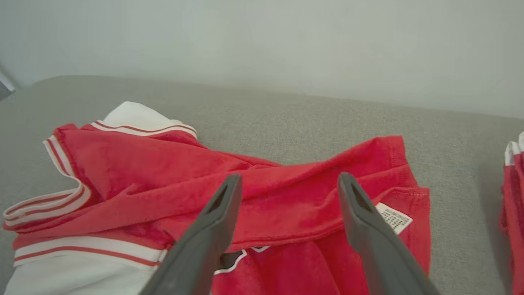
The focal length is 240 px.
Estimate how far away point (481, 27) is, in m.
0.37
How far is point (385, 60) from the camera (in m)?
0.45
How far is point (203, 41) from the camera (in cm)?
50.2
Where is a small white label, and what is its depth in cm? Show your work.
Pixel: (395, 218)
Opposite edges: (383, 203), (405, 227)
Size in pixels = sqrt((405 - 383)^2 + (227 - 203)^2) = 33 px
Real size: about 2.6 cm
Depth = focal length * real size / size in pixels = 240 * 2.6 / 33 = 18.9 cm
